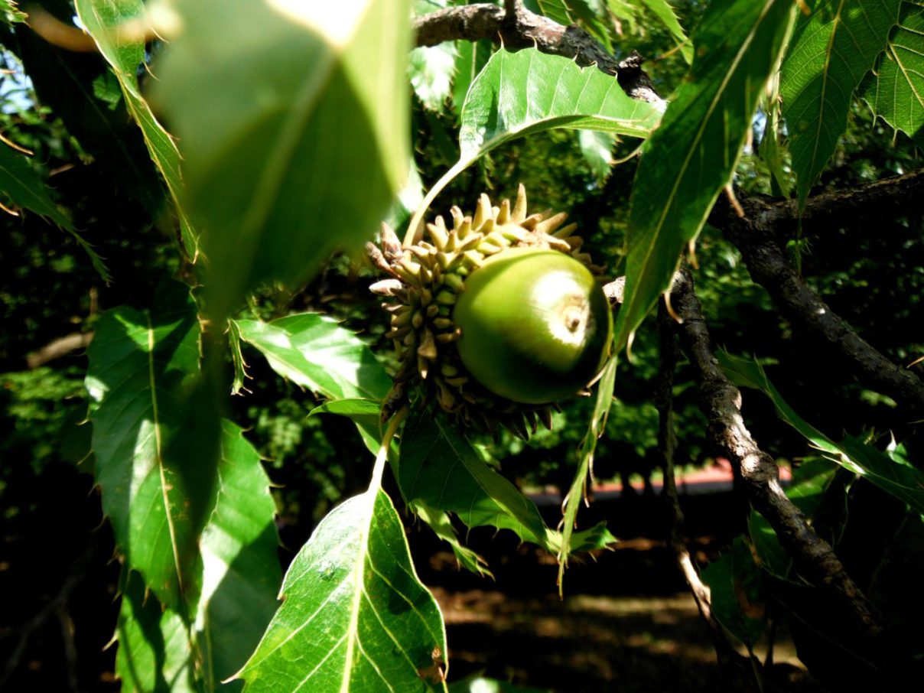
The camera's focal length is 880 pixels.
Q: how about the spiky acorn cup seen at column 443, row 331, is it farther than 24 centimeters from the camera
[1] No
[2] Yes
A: 1
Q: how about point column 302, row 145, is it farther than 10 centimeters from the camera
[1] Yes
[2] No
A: 2
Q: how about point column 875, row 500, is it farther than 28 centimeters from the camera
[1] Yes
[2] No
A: 2
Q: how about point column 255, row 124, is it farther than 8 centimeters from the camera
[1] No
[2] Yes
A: 1
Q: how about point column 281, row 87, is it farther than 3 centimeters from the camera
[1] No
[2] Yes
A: 2
